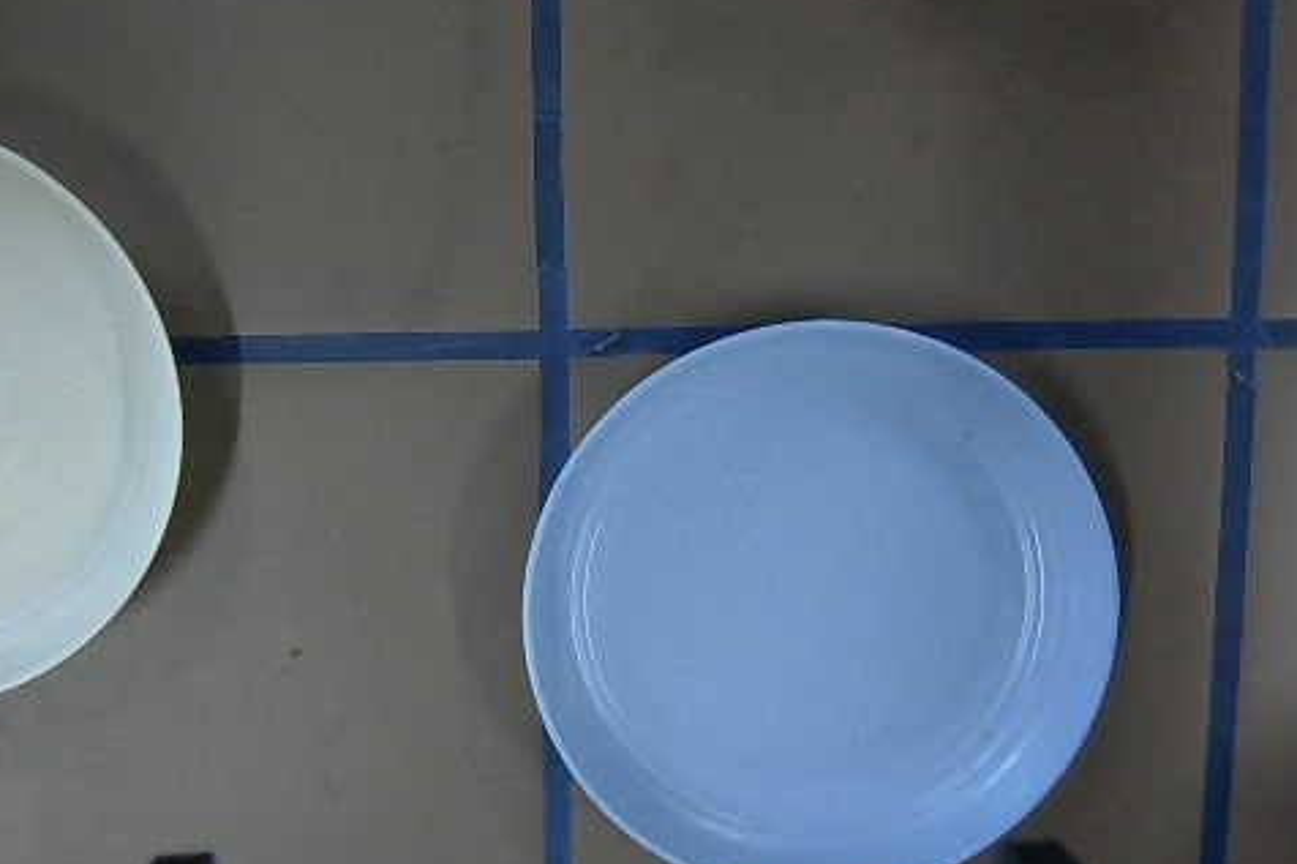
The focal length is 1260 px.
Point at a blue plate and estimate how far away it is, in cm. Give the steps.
Location: (821, 581)
Endpoints: (613, 818), (1029, 402)
Size in pixels = √((1029 - 613)² + (818 - 402)²) = 588 px
Real size ≈ 20.3 cm
Distance = focal length × real size / size in pixels = 1260 × 20.3 / 588 = 43.5 cm
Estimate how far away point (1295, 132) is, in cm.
43.2
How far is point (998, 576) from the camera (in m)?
0.447
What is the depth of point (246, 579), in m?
0.456
